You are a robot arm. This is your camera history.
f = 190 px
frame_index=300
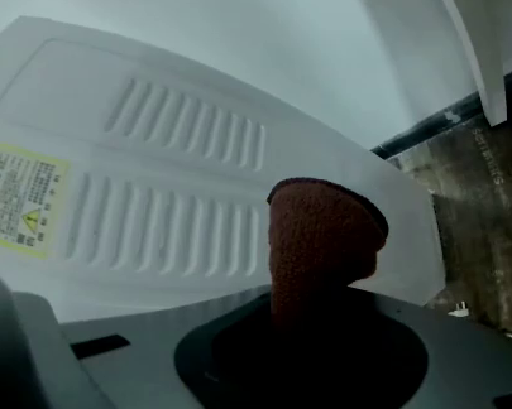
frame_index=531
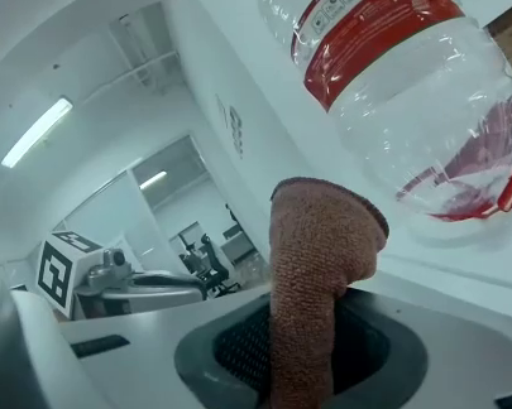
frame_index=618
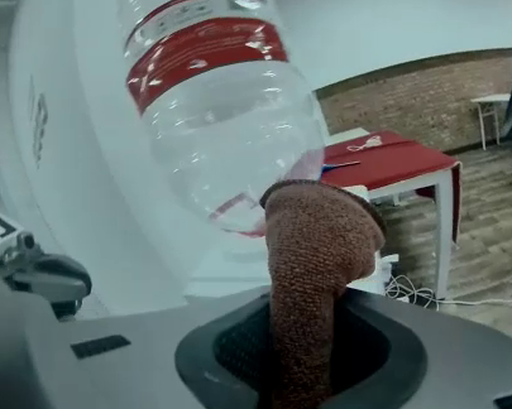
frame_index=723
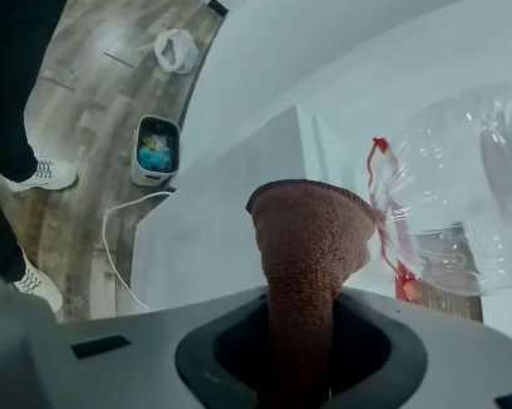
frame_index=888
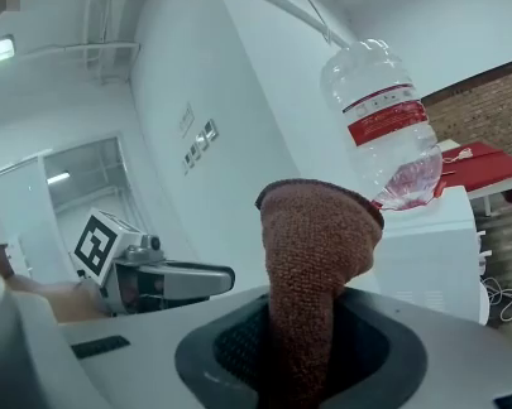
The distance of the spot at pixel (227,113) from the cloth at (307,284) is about 862 millimetres.
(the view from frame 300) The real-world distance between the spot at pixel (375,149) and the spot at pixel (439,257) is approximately 386 millimetres.
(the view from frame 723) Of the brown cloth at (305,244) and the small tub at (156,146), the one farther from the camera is the small tub.
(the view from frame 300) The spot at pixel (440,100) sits 284 millimetres from the camera.
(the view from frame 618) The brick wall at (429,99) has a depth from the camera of 1591 millimetres.
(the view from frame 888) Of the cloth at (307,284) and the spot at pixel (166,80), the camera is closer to the cloth at (307,284).
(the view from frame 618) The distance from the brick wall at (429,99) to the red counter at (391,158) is 2203 millimetres.
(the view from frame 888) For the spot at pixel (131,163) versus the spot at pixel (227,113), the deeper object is the spot at pixel (131,163).
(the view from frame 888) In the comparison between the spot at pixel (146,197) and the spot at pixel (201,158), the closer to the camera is the spot at pixel (201,158).
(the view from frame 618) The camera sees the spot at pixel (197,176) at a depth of 198 millimetres.
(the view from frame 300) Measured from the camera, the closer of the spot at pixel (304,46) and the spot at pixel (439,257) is the spot at pixel (304,46).
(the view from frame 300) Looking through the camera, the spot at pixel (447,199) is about 354 millimetres away.
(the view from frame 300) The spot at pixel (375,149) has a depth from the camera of 523 millimetres.
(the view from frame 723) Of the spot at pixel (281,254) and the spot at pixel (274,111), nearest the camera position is the spot at pixel (281,254).
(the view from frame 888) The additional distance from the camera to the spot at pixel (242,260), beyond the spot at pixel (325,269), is 1143 millimetres.
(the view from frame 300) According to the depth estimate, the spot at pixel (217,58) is 326 millimetres from the camera.
